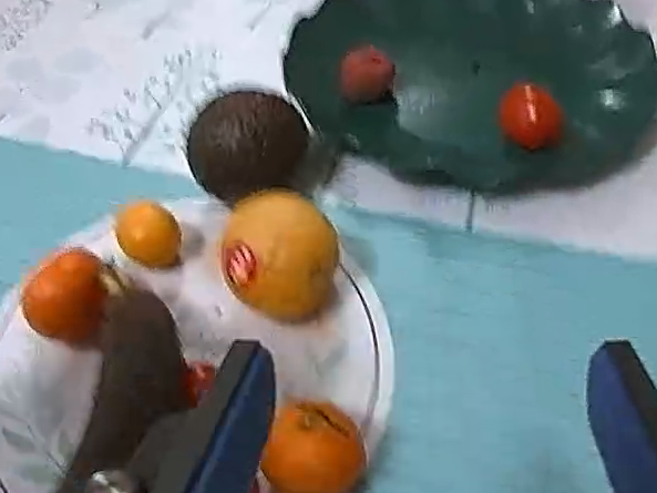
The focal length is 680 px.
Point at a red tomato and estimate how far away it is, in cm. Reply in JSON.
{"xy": [529, 114], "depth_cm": 37.1}
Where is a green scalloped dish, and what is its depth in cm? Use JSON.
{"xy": [595, 70], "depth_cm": 44.0}
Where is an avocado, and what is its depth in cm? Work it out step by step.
Pixel: (248, 144)
Edges: (187, 157), (310, 128)
Span in pixels = √((310 - 187)² + (157 - 128)²) = 126 px
True span ≈ 6.5 cm
Distance = focal length × true span / span in pixels = 680 × 6.5 / 126 = 35.1 cm
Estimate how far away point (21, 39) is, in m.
0.488
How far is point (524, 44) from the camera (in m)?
0.463
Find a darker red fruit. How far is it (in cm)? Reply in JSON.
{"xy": [368, 72], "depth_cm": 40.0}
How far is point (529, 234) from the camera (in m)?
0.345
